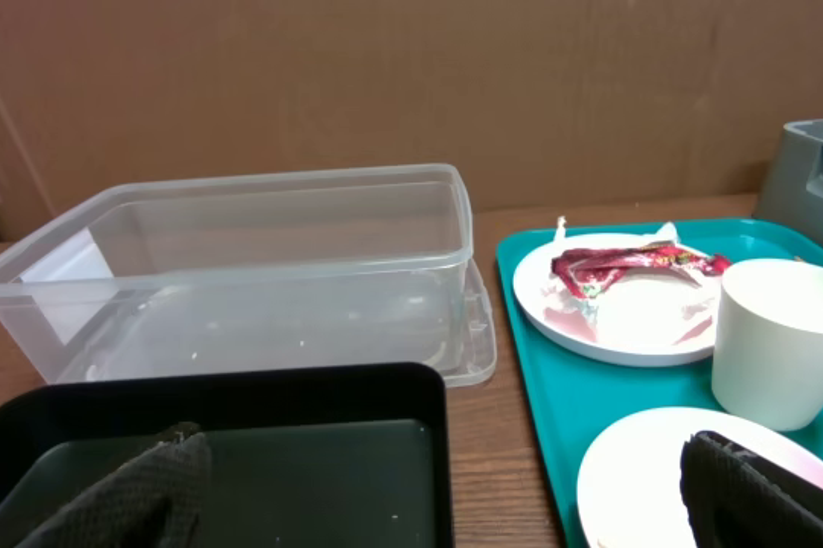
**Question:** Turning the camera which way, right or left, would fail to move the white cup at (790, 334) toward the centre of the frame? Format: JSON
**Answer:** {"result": "left"}

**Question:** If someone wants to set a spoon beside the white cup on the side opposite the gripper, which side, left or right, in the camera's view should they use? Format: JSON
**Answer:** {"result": "right"}

